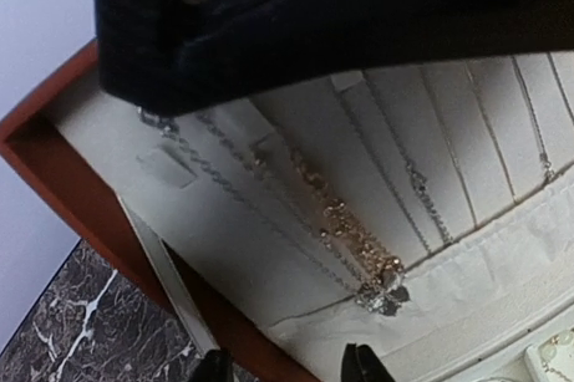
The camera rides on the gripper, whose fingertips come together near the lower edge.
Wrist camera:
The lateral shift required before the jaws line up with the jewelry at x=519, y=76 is 0.067 meters right.
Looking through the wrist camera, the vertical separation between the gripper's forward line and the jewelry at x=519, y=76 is 0.059 meters up.
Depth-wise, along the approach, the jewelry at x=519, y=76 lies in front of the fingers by 0.045 meters.
